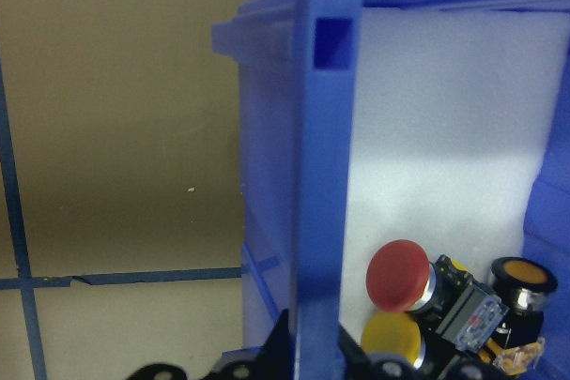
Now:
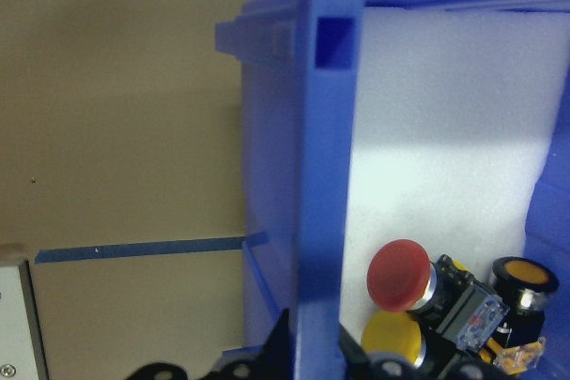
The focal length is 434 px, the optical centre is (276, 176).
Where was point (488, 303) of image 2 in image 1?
moved
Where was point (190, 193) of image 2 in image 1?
out of view
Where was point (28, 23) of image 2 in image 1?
out of view
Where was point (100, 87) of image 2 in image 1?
out of view
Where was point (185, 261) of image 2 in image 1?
out of view
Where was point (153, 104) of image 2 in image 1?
out of view
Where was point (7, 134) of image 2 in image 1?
out of view
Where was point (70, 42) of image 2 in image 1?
out of view
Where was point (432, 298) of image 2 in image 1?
moved
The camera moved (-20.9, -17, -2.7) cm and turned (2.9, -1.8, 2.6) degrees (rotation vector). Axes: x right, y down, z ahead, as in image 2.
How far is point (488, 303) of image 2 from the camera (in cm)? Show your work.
In image 1: it moved, so can't triangulate
Depth by eye ≈ 22.0 cm
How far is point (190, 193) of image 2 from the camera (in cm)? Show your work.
In image 1: out of view, so can't triangulate
Depth by eye ≈ 30.5 cm
